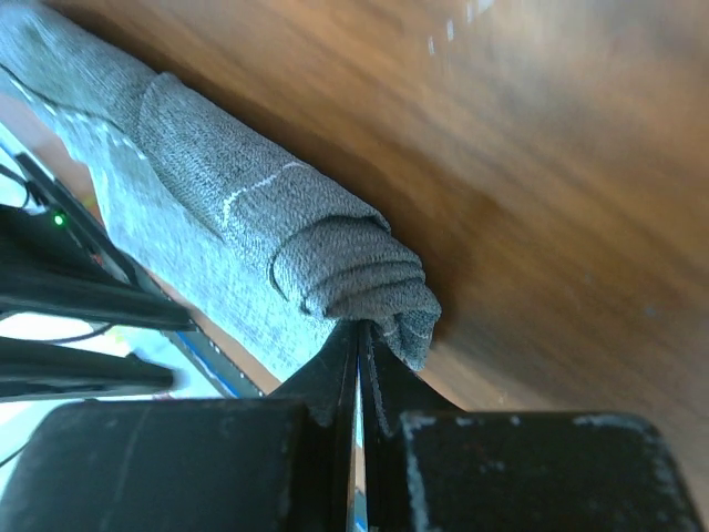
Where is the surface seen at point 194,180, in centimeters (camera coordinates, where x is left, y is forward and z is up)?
(5.1, 13.1, 2.8)

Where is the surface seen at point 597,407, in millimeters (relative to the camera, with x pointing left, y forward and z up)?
(-62, 114, -35)

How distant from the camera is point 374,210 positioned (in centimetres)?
12.0

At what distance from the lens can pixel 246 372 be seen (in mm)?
356

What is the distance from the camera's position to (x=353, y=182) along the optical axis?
12.8 centimetres

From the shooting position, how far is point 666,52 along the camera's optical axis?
0.064m

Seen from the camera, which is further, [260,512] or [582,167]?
[582,167]

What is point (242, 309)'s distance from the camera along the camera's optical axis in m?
0.205

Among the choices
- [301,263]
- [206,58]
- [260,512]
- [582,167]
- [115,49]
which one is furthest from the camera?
[115,49]

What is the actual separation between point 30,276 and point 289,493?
0.101 meters

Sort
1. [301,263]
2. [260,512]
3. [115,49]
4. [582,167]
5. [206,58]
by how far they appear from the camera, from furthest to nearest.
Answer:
[115,49] > [206,58] > [301,263] > [582,167] > [260,512]

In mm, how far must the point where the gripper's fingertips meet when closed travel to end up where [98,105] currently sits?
126

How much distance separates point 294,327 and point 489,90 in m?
0.129

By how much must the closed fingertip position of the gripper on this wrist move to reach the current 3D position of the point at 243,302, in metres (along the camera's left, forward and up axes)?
(0.054, 0.051, 0.005)

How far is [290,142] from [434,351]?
0.277ft

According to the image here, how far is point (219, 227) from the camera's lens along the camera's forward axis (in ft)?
0.420

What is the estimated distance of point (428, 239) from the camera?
0.395 feet

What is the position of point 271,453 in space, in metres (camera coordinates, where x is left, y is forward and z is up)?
(0.007, 0.032, -0.013)

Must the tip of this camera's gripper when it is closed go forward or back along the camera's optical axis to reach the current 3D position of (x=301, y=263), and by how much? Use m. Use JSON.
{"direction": "back", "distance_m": 0.036}

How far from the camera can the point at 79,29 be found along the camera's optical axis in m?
0.167

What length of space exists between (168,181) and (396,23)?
8.9 cm

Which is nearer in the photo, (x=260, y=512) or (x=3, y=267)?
(x=260, y=512)

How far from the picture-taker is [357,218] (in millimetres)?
122

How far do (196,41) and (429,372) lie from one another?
13.8 centimetres

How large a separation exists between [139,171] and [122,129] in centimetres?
2.6

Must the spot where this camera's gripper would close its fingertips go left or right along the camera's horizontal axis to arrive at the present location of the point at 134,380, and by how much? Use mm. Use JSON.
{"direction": "left", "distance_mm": 59}

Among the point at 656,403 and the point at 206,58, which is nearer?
the point at 656,403
